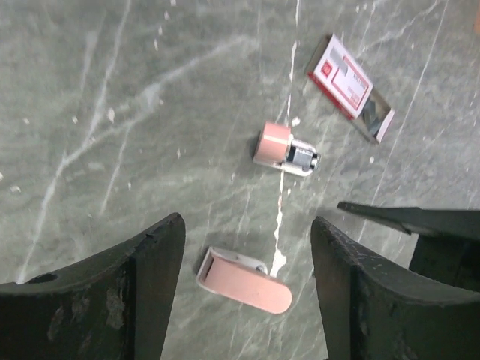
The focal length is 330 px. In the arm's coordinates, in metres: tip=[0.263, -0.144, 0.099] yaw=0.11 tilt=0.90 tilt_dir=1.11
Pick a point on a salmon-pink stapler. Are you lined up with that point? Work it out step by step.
Salmon-pink stapler: pixel (233, 277)
Spot straight below the gripper: (174, 187)
Gap right in the picture ≈ 0.028 m
Gap up in the picture ≈ -0.061 m
Picture right, in the arm's axes = (cos(yaw), sin(yaw)) = (cos(0.11), sin(0.11)) = (0.994, 0.110)
Picture up, in the arm's axes = (-sin(yaw), cos(yaw)) = (-0.110, 0.994)
Move = gap right × picture right + gap up × picture up = 0.028 × (0.994, 0.110) + (-0.061) × (-0.110, 0.994) = (0.035, -0.058) m
New position = tip + move = (0.263, -0.144) + (0.035, -0.058) = (0.298, -0.202) m
Length of the move = √(0.035² + (-0.058)²) = 0.068 m
Lined up (within 0.02 m)? 0.068 ≥ 0.02, so no
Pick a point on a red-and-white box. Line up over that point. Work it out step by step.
Red-and-white box: pixel (334, 70)
Spot straight below the gripper: (174, 187)
Gap right in the picture ≈ 0.135 m
Gap up in the picture ≈ 0.090 m
Picture right, in the arm's axes = (cos(yaw), sin(yaw)) = (cos(0.11), sin(0.11)) = (0.994, 0.110)
Picture up, in the arm's axes = (-sin(yaw), cos(yaw)) = (-0.110, 0.994)
Move = gap right × picture right + gap up × picture up = 0.135 × (0.994, 0.110) + 0.090 × (-0.110, 0.994) = (0.124, 0.104) m
New position = tip + move = (0.263, -0.144) + (0.124, 0.104) = (0.387, -0.040) m
Length of the move = √(0.124² + 0.104²) = 0.162 m
Lined up to begin with (within 0.02 m)? 0.162 ≥ 0.02, so no
